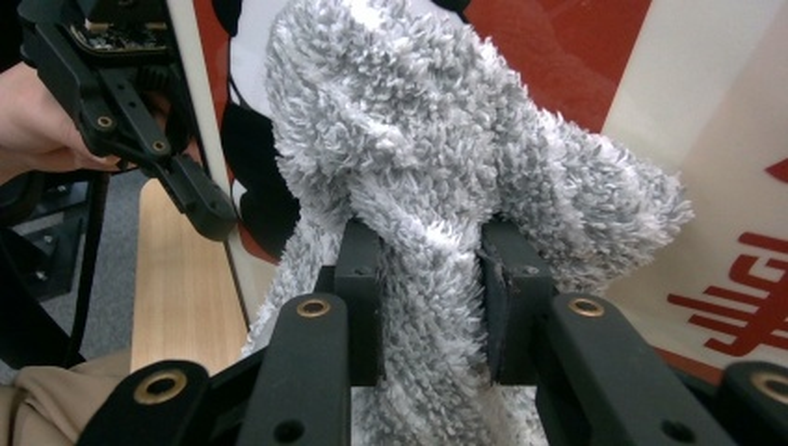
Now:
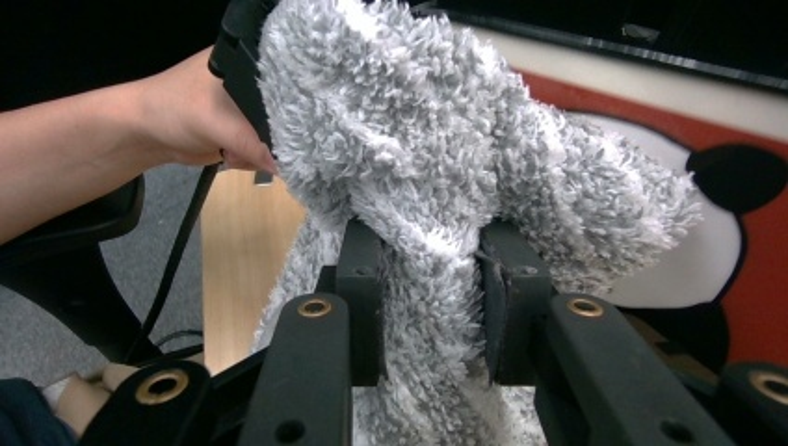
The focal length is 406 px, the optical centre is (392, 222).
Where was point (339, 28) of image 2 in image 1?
moved
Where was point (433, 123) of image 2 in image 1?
moved
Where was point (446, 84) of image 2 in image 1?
moved
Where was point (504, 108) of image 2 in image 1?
moved
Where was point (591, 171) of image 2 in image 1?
moved
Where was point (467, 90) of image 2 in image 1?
moved
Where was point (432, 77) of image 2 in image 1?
moved
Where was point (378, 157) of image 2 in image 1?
moved
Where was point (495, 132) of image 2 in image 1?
moved
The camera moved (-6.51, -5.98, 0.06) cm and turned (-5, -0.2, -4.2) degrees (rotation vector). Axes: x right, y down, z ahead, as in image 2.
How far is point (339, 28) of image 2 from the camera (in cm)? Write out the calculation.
In image 1: it moved, so can't triangulate
Depth ≈ 7.6 cm
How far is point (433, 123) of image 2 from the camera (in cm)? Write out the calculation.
In image 1: it moved, so can't triangulate
Depth ≈ 8.3 cm
